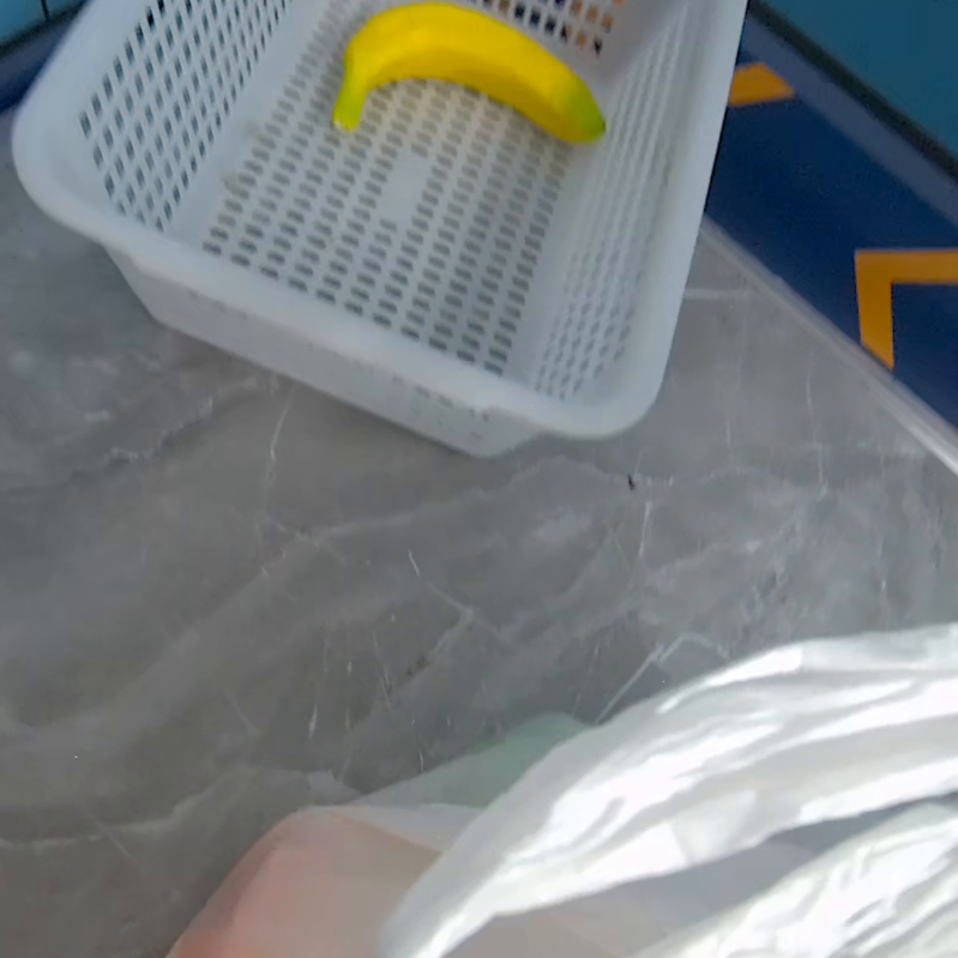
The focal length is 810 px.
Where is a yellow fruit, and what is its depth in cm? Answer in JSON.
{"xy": [429, 40], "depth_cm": 45.6}
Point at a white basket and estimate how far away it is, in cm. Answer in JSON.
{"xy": [446, 264], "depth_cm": 44.2}
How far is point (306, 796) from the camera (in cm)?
34.4
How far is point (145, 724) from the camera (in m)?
0.342
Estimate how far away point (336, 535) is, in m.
0.386
